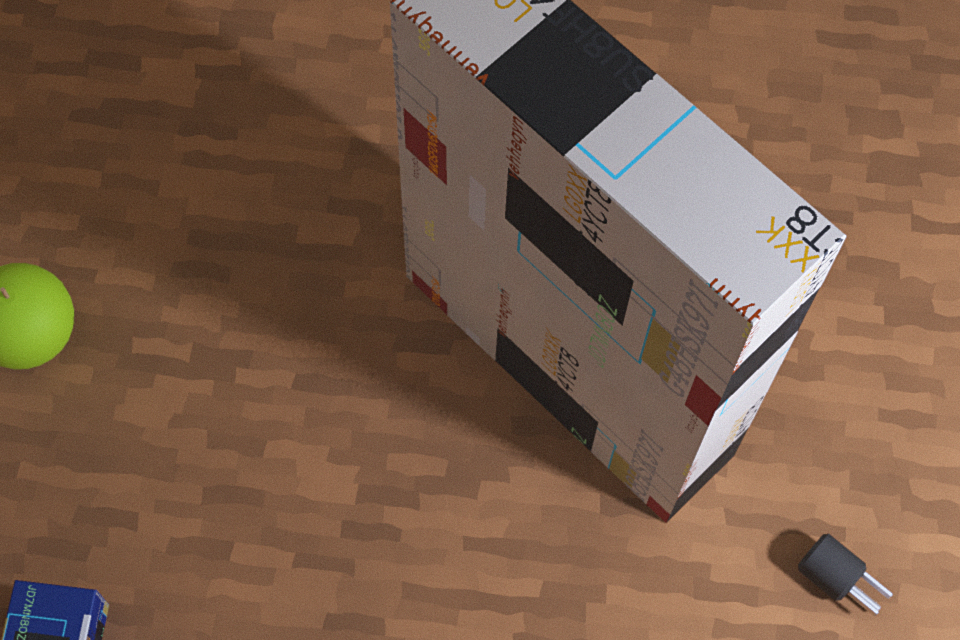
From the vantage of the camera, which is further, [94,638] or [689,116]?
[94,638]

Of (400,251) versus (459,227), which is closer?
(459,227)

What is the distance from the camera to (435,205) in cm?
86.5

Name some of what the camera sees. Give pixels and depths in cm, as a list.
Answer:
- box (598, 234): 72.6 cm

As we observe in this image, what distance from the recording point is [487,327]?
3.093 ft

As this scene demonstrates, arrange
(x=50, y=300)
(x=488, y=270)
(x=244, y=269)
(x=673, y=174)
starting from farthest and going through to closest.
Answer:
(x=244, y=269)
(x=50, y=300)
(x=488, y=270)
(x=673, y=174)

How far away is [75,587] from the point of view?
0.885m

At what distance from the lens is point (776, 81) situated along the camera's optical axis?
1.051 metres

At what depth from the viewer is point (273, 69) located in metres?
1.049

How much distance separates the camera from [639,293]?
73.7cm

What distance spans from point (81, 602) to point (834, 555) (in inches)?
15.83

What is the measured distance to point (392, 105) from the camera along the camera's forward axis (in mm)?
1041

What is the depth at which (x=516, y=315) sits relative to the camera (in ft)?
2.915

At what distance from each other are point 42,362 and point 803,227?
466mm

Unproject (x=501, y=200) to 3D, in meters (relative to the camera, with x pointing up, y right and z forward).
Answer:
(0.056, 0.010, 0.788)

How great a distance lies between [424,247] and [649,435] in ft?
0.555

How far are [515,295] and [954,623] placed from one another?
30.7cm

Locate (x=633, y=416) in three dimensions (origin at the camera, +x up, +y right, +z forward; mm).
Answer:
(-49, 78, 857)
